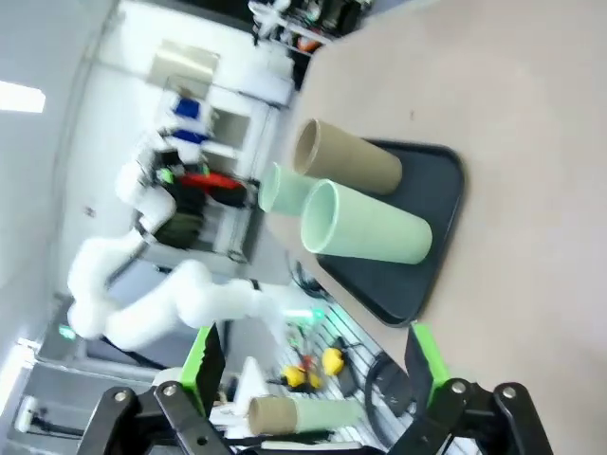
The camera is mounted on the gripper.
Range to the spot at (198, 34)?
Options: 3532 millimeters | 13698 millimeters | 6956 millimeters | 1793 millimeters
3532 millimeters
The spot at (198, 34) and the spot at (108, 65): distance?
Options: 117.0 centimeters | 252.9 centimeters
117.0 centimeters
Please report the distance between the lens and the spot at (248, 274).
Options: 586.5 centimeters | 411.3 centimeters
411.3 centimeters
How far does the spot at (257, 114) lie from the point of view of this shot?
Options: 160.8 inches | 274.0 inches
160.8 inches
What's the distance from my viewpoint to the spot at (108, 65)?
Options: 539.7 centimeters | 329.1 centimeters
329.1 centimeters
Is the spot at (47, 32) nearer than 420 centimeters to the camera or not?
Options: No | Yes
Yes
